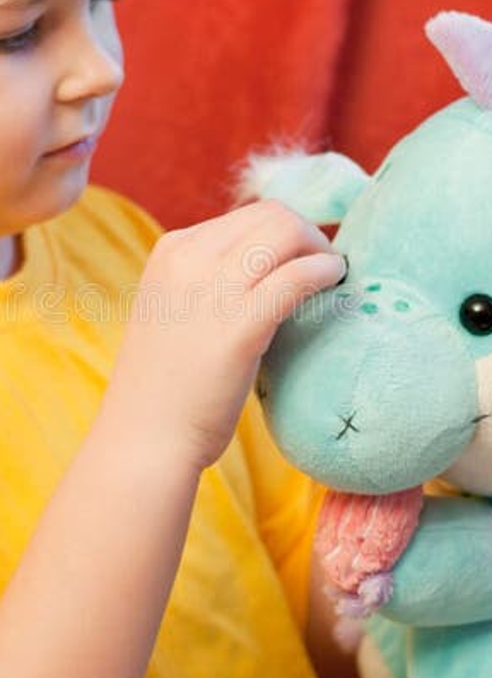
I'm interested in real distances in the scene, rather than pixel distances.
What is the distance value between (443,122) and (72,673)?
0.27 m

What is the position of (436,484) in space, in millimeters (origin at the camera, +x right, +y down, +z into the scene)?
(86, 66, 751)

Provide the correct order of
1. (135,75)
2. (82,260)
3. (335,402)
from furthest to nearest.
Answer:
(135,75), (82,260), (335,402)

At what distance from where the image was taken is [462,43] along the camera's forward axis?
66cm

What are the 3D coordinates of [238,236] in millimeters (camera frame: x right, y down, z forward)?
(-3, -41, 661)

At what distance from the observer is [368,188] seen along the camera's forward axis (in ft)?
2.29

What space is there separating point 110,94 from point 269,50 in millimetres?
415

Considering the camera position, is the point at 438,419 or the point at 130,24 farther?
the point at 130,24

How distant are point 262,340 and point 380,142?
0.58 metres

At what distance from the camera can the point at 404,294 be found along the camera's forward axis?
2.10ft

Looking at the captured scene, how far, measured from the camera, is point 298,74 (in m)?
1.17

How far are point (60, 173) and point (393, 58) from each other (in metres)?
0.47

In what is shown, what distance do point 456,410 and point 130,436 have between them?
0.13 metres

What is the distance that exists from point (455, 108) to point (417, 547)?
18 cm

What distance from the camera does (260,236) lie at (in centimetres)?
65

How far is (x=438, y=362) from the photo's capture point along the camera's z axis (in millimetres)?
628

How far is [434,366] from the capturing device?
63cm

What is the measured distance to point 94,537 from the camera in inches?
25.6

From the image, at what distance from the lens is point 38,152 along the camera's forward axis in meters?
0.76

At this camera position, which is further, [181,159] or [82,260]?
[181,159]

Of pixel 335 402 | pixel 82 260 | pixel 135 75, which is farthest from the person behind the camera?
pixel 135 75

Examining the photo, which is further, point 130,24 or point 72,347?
point 130,24

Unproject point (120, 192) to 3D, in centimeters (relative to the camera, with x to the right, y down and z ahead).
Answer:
(-9, -10, 117)
